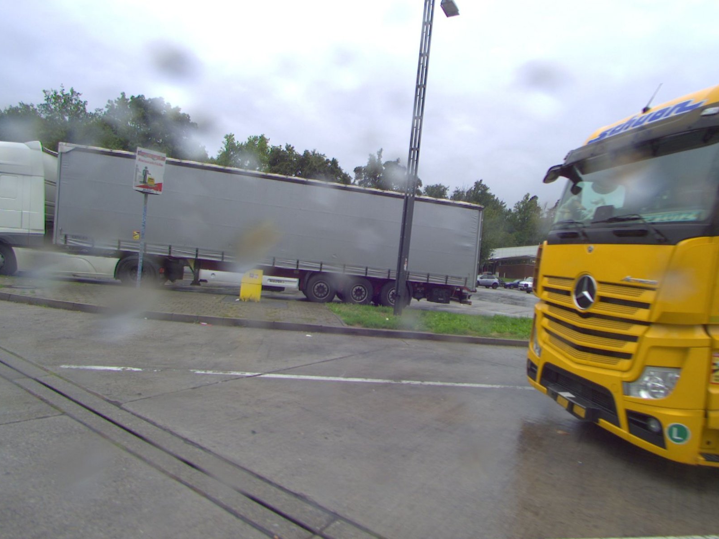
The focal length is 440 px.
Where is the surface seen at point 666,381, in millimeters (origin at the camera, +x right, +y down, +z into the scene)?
(2605, 915, 3672)

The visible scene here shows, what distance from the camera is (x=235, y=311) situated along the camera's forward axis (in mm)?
10011

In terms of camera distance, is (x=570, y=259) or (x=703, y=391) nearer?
(x=703, y=391)

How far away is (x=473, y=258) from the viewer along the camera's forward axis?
15.9 m

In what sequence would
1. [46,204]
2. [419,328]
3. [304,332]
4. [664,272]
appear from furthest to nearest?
[46,204] > [419,328] > [304,332] > [664,272]

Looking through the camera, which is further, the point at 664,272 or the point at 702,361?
the point at 664,272

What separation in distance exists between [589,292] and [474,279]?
11534mm

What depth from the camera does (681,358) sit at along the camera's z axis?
3.58 m

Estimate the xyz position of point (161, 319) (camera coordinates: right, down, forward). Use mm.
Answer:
(-3966, 972, 8996)

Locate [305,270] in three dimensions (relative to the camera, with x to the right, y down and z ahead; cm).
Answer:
(-183, 5, 1504)

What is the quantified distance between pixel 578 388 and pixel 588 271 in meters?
1.20

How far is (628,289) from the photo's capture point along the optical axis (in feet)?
13.3

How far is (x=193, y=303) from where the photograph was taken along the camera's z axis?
10.4 metres

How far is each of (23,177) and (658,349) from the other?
15.8 m

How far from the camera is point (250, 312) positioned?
32.9 ft

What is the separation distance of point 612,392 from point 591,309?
31.1 inches

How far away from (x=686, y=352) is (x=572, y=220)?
2179 mm

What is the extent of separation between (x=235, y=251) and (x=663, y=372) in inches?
493

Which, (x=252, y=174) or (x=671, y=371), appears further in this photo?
(x=252, y=174)

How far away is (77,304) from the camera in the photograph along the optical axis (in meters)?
9.15

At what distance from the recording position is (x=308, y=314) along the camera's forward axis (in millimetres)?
10660

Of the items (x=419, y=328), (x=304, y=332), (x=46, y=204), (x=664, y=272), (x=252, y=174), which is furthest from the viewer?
(x=252, y=174)

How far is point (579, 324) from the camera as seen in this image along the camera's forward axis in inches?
183
